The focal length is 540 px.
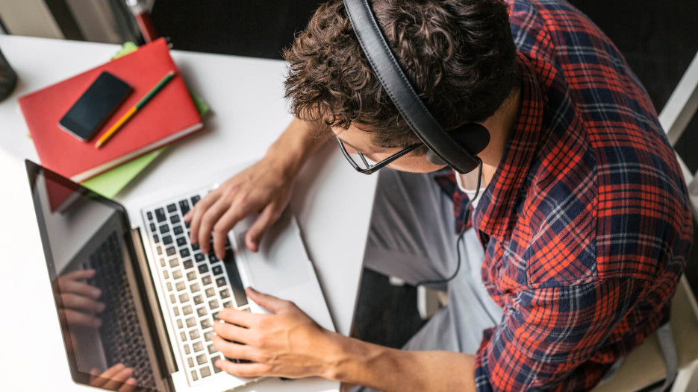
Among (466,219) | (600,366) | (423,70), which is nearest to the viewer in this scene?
(423,70)

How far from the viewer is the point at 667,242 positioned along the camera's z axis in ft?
2.41

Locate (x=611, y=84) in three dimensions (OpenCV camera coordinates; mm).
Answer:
(398, -170, 818)

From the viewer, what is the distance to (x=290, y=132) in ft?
3.29

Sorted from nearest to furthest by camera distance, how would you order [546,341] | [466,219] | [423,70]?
1. [423,70]
2. [546,341]
3. [466,219]

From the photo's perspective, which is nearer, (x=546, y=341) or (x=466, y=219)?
(x=546, y=341)

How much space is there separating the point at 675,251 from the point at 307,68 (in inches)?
23.0

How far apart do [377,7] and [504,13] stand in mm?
160

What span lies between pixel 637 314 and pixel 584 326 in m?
0.20

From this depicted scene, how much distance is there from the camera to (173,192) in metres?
0.99

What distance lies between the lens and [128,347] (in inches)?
33.2

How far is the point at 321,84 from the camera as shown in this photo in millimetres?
655

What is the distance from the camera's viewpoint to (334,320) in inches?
36.0

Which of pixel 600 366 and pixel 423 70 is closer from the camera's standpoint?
pixel 423 70

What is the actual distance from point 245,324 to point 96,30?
3.76 feet

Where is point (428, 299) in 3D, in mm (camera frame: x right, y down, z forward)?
(234, 308, 1592)

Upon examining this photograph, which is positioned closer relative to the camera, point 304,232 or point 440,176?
point 304,232

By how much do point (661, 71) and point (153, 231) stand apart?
1766 millimetres

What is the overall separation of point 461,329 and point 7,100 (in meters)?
1.02

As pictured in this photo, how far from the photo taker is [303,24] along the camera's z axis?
198cm

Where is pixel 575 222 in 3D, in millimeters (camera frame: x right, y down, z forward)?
(299, 35, 711)

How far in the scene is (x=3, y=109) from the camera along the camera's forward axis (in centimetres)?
106

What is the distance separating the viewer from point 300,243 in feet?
3.12
